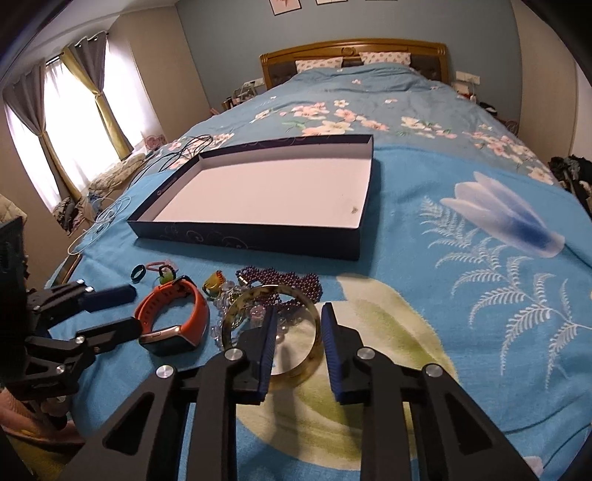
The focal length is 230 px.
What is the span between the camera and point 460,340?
4.16 inches

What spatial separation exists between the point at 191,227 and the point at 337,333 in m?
0.171

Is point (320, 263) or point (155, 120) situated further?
point (155, 120)

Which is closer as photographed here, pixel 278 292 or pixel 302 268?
pixel 278 292

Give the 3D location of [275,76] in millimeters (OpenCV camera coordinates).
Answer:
(-225, -1834, 1776)

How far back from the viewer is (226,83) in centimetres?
204.2

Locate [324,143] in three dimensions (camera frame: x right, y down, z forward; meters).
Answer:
(0.037, -0.154, 0.280)

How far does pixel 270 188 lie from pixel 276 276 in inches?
5.21

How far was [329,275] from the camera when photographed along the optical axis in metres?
0.163

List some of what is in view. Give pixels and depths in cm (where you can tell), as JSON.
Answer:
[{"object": "gold bangle", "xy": [318, 334]}, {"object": "blue blanket", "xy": [444, 296], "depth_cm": 12.9}, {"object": "empty tray", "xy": [244, 237], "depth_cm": 18.5}]

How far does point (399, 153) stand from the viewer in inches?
10.02

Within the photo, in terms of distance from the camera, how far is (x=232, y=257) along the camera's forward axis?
0.646 feet

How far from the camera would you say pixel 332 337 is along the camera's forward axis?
0.093 meters

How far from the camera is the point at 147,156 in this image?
6.099ft

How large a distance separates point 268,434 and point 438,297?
0.136m

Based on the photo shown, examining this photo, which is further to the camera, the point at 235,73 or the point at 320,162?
the point at 235,73

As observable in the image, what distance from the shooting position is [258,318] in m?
0.141

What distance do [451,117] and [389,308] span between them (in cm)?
94.3
